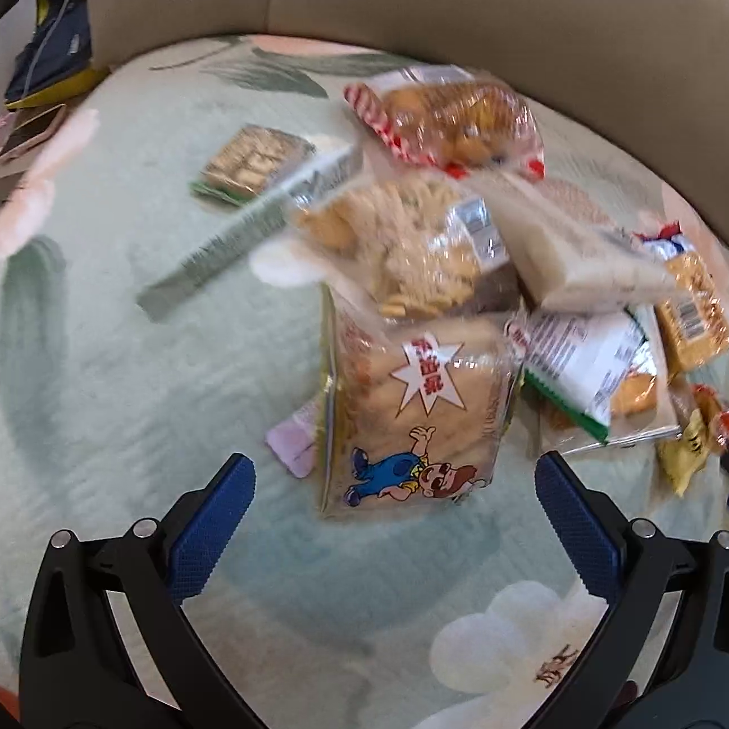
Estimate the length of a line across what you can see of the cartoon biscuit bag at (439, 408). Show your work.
True size: about 6.2 cm
Edge pixels: (325, 403), (506, 411)
Apparent size = sqrt((506 - 325)^2 + (411 - 403)^2) = 181 px
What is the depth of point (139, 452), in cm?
12.0
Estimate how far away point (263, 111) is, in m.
0.178
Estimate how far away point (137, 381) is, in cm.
12.7
